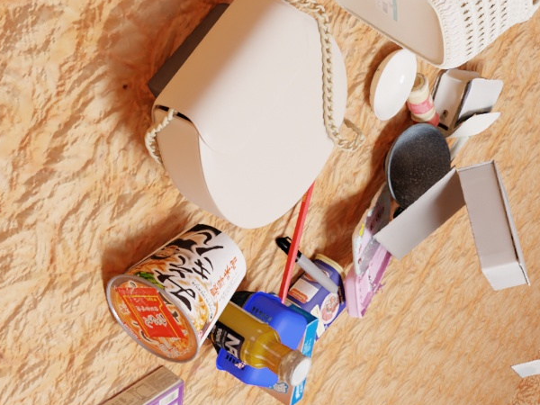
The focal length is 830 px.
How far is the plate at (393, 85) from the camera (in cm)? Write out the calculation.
Edge pixels: (407, 49), (377, 118)
Real size across the view ≈ 10.6 cm
Size in pixels = √((407 − 377)² + (118 − 49)²) = 75 px
Distance = focal length × real size / size in pixels = 830 × 10.6 / 75 = 117.3 cm
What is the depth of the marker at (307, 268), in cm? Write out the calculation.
Edge pixels: (278, 237), (338, 293)
Real size across the view ≈ 11.7 cm
Size in pixels = √((338 − 278)² + (293 − 237)²) = 82 px
Distance = focal length × real size / size in pixels = 830 × 11.7 / 82 = 118.4 cm
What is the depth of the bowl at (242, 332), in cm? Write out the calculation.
Edge pixels: (215, 324), (281, 357)
Real size across the view ≈ 9.9 cm
Size in pixels = √((281 − 215)² + (357 − 324)²) = 74 px
Distance = focal length × real size / size in pixels = 830 × 9.9 / 74 = 111.0 cm
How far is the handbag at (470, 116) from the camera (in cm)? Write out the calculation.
Edge pixels: (454, 69), (454, 158)
Real size across the view ≈ 14.8 cm
Size in pixels = 158 − 69 = 89 px
Distance = focal length × real size / size in pixels = 830 × 14.8 / 89 = 138.0 cm
